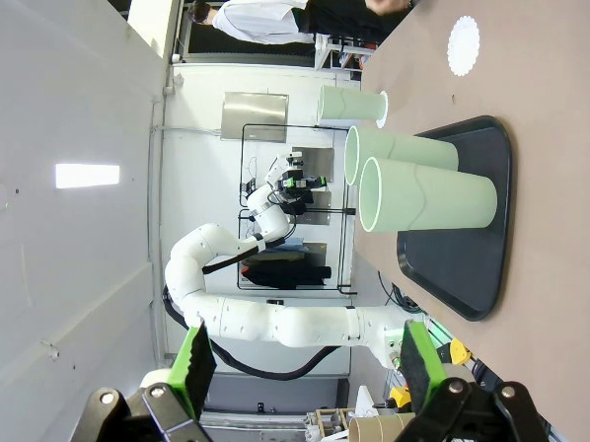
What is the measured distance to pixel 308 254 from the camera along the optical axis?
392.4 cm

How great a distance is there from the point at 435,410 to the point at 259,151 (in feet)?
14.038

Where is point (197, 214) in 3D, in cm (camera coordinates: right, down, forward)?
(-119.2, -8.1, 428.7)

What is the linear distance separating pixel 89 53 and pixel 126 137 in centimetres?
110.0

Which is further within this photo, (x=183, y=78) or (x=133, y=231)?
(x=183, y=78)

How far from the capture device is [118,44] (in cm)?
276.8

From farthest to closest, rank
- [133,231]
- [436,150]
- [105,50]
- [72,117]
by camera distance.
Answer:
[133,231], [105,50], [72,117], [436,150]

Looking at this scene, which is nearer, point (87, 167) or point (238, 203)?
point (87, 167)

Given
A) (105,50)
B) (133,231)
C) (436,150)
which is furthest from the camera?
(133,231)

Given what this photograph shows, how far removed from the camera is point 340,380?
4.277 m

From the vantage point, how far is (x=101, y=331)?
2.810 m

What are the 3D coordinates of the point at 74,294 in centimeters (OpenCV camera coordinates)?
(-174.7, 56.9, 242.3)

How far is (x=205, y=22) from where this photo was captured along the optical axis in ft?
7.407

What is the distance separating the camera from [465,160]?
1.532 ft

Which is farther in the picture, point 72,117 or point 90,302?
point 90,302

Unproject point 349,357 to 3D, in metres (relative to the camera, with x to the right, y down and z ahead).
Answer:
(0.701, 1.755, 4.341)

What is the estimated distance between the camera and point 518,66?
0.332 meters

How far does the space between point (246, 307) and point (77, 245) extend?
7.287ft

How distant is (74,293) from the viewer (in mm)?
2423

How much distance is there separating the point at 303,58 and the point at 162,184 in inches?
94.97

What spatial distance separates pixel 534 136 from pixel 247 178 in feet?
13.219

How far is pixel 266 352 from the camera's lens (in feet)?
13.584

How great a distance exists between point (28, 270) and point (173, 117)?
2.940 metres
